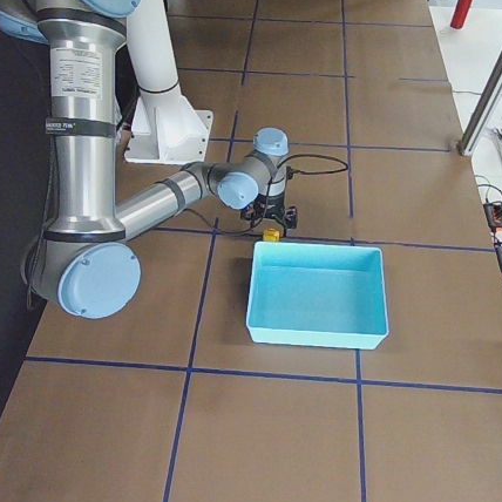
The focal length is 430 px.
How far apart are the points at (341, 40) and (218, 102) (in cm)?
65.9
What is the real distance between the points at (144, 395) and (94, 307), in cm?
44.3
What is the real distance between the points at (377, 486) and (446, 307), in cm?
46.9
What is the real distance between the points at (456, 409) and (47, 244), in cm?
89.5
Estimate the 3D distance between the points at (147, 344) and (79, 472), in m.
0.30
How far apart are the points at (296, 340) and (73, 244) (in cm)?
59.3
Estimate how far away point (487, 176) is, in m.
1.53
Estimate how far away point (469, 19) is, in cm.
212.9
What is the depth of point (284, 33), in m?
1.88
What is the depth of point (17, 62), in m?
1.05
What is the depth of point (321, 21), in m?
1.95
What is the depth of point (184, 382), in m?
1.01
